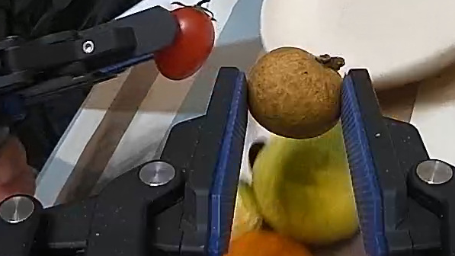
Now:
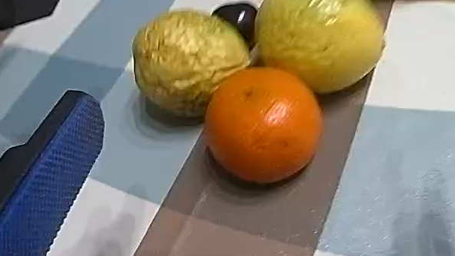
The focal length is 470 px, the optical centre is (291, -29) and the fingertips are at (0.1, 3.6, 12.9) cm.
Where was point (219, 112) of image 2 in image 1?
out of view
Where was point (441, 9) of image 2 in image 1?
out of view
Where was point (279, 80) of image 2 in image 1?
[267, 247]
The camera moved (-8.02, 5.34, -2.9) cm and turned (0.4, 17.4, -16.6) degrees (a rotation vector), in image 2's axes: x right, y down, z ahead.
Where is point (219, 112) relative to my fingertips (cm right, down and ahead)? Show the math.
Match in image 1: out of view, so can't triangulate
Depth ≈ 16.2 cm
Right of the camera ≈ -2.6 cm
Down from the camera ≈ 5.1 cm
From the fingertips = (right, down, depth) - fingertips = (-2.6, 5.1, 16.2) - (0.1, 3.6, 12.9) = (-2.7, 1.5, 3.3) cm
Between the fingers? no
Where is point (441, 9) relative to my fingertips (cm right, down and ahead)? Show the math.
Match in image 1: out of view, so can't triangulate
Depth ≈ 22.8 cm
Right of the camera ≈ 7.6 cm
Down from the camera ≈ 1.9 cm
From the fingertips = (right, down, depth) - fingertips = (7.6, 1.9, 22.8) - (0.1, 3.6, 12.9) = (7.5, -1.7, 9.9) cm
Between the fingers? no
